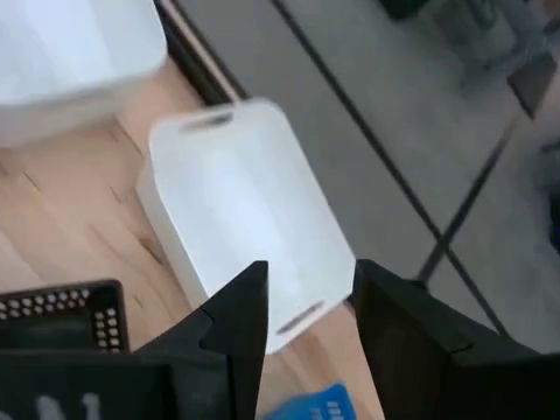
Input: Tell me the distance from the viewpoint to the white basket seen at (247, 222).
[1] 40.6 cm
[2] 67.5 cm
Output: 1
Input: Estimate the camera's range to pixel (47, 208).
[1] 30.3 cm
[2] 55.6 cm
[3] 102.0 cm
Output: 1
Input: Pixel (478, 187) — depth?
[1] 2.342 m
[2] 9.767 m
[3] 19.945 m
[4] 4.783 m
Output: 1
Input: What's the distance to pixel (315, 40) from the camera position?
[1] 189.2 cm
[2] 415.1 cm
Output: 1
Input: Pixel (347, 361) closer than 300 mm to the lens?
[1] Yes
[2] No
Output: 2
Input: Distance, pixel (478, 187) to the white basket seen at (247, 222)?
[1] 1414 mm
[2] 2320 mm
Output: 2
